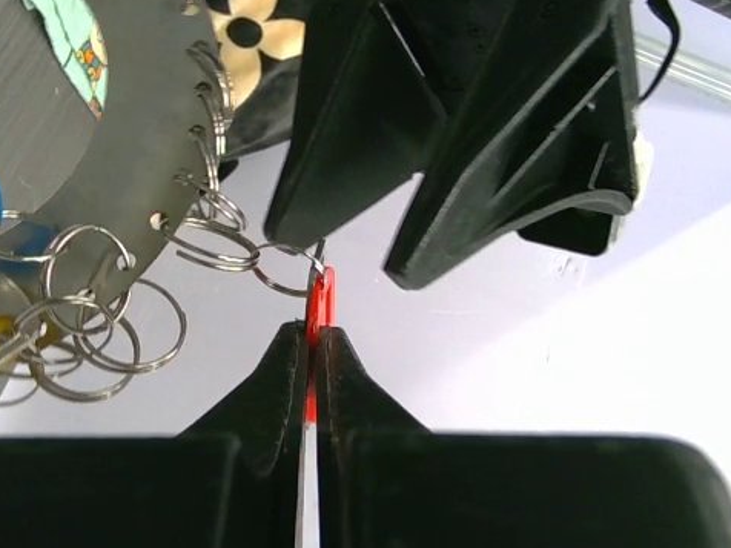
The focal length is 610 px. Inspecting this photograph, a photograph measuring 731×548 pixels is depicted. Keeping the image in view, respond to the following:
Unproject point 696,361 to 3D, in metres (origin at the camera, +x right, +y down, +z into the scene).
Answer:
(0.420, 0.111, 0.797)

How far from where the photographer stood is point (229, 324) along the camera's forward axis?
0.70 m

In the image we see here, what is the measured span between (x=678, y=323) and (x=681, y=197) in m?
0.18

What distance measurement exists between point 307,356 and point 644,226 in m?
0.83

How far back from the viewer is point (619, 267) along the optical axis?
0.82m

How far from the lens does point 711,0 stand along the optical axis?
225mm

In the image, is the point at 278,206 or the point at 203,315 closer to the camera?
the point at 278,206

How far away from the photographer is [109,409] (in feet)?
2.13

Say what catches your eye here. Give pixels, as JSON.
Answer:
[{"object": "red tag", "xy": [323, 300]}]

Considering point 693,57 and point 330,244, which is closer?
point 330,244

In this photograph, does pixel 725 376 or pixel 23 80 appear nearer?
pixel 23 80

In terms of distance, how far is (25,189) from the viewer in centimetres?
49.6

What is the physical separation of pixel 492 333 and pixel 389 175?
1.959 ft

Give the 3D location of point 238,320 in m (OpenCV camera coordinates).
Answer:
(-0.151, 0.054, 0.708)

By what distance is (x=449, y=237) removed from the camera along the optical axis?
0.479ft

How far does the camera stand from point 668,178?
2.871ft

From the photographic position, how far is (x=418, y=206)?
5.46 inches

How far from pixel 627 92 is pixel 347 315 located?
58.3 cm
